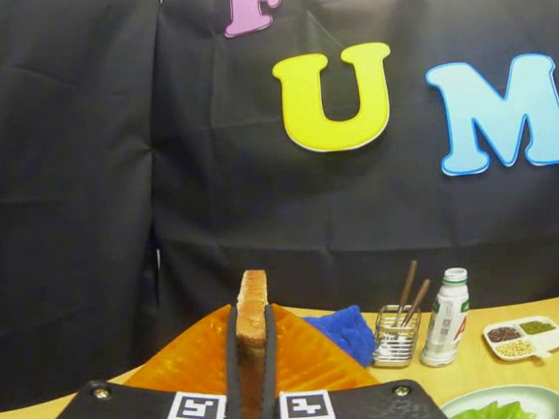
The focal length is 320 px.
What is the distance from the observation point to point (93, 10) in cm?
69.7

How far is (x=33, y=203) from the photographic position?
624mm

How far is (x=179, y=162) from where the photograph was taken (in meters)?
0.96

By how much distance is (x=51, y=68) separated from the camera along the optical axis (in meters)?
0.62

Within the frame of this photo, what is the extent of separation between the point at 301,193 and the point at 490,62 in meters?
0.63

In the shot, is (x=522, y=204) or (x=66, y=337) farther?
(x=66, y=337)

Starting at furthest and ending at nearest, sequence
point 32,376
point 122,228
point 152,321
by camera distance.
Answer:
1. point 152,321
2. point 122,228
3. point 32,376

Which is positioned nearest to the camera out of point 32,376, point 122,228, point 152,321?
point 32,376

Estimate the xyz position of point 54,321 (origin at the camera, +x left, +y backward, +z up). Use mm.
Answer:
(579, -651, -359)

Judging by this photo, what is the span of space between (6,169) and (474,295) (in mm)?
1156

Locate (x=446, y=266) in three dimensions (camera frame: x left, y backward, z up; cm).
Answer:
(-38.7, -67.0, -15.8)

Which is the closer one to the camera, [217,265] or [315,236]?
[315,236]

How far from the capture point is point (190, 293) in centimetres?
97.0

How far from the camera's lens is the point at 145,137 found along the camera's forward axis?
974mm

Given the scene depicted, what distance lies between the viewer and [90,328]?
752 millimetres

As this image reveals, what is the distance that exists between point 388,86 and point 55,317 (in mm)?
1101

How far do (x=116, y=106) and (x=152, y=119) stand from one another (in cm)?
16.0

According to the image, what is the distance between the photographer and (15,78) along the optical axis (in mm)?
528

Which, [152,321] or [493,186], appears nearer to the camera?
[493,186]

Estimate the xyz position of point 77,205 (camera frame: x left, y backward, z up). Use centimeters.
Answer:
(54.1, -74.6, 0.2)

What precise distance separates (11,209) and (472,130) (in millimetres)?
1101

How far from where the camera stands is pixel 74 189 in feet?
2.42

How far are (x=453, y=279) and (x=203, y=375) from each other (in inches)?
17.98
